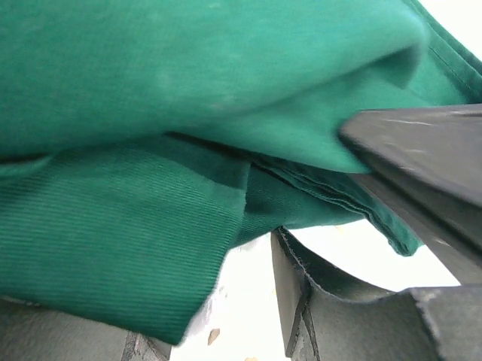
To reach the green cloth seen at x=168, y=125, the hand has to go left.
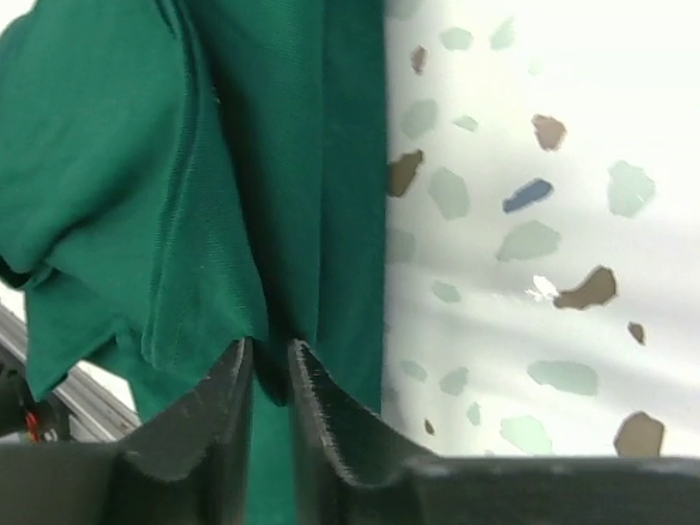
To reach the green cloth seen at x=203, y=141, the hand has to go left.
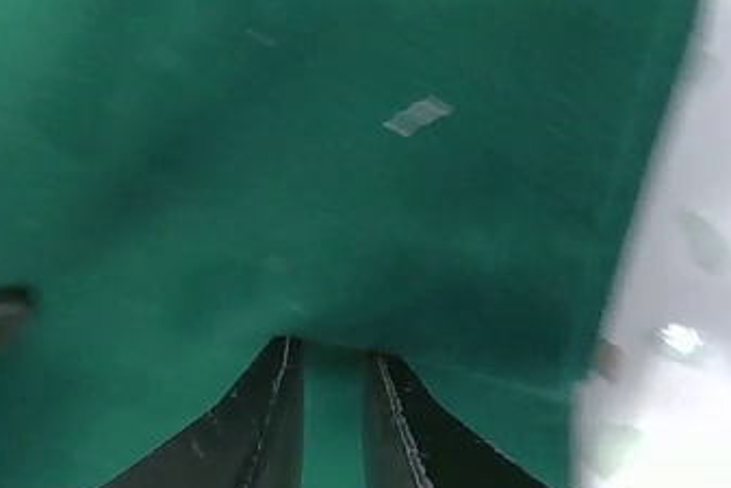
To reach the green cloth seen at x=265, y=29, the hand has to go left.
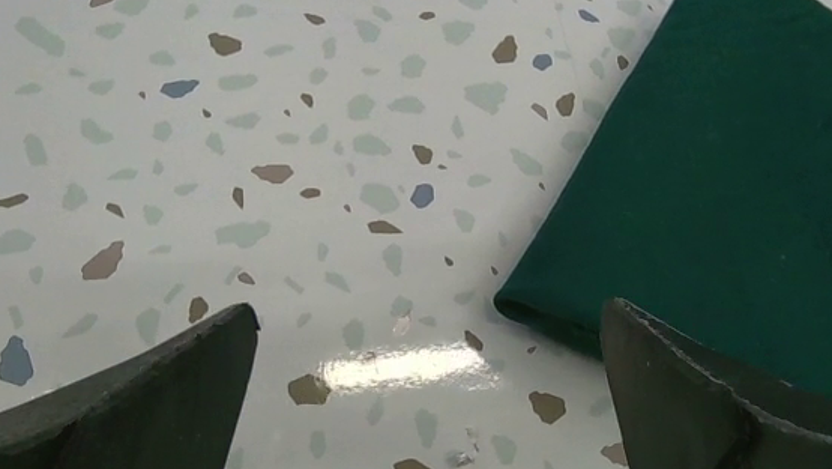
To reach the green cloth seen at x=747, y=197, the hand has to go right.
